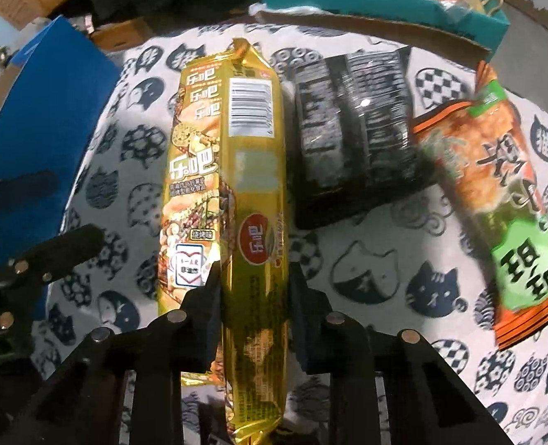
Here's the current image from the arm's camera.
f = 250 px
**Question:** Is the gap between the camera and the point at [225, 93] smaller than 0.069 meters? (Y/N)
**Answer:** N

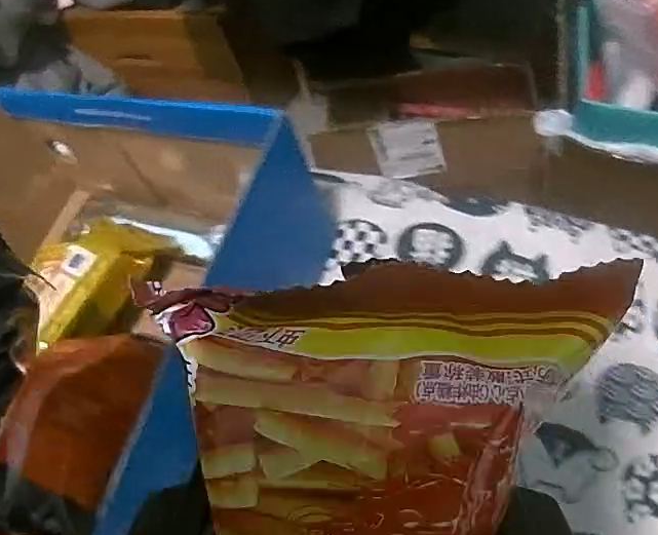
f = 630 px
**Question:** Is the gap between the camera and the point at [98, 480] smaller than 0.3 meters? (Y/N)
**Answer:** Y

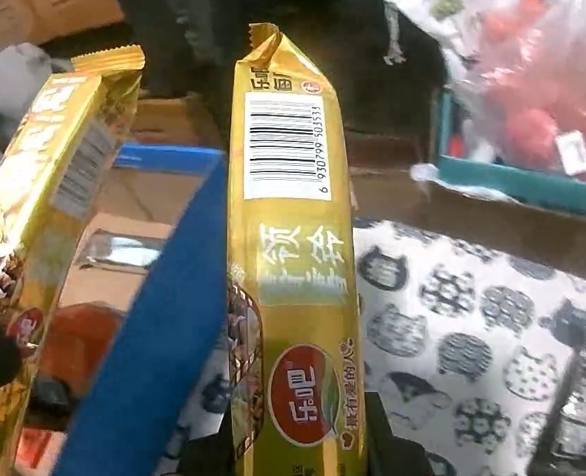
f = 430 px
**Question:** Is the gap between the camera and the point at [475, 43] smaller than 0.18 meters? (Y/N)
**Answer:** N

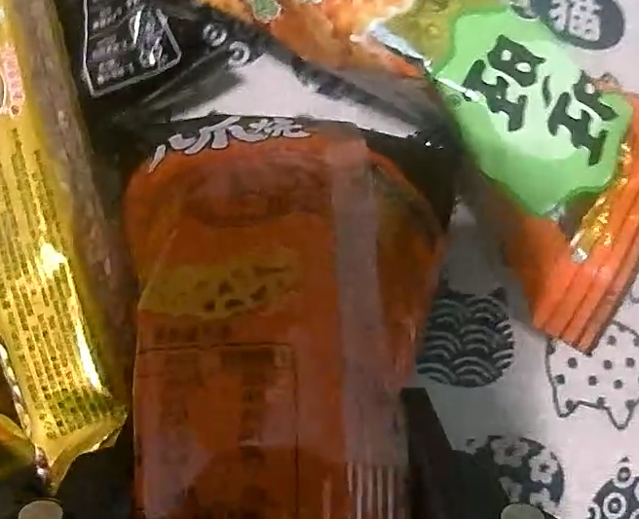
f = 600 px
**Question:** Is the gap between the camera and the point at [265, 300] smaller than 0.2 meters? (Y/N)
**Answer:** Y

